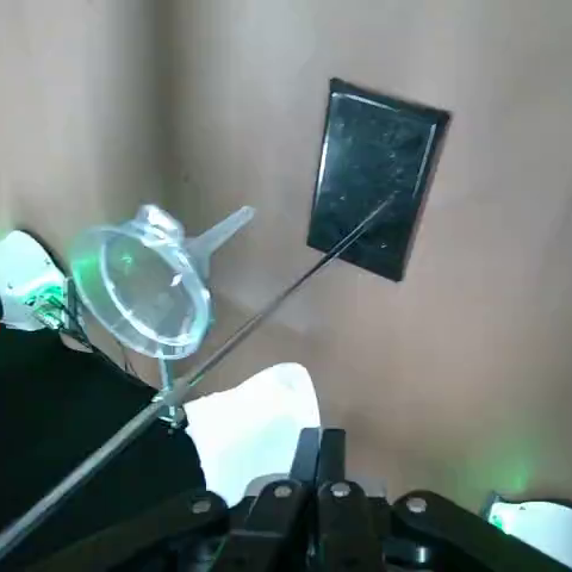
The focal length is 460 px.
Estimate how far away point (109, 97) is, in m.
0.638
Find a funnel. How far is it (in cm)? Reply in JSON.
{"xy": [138, 273], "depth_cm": 25.7}
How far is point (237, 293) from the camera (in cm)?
71.6
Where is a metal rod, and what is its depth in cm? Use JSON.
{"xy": [6, 541], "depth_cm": 25.5}
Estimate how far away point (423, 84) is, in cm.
45.8
